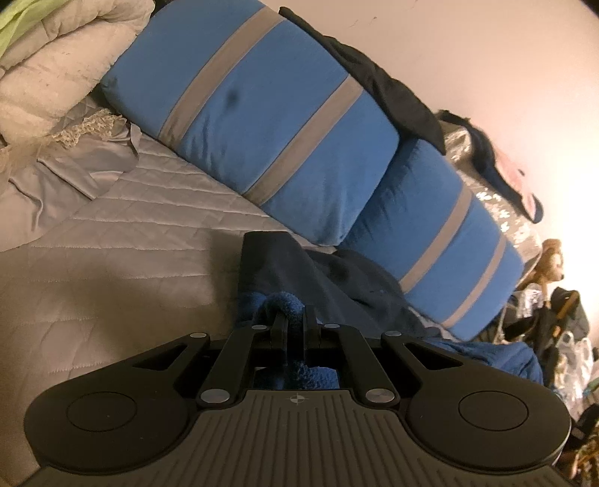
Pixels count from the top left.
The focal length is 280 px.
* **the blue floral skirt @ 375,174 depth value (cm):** No blue floral skirt in this image
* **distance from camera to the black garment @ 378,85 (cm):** 47
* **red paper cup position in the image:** No red paper cup visible
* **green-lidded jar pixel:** No green-lidded jar in this image
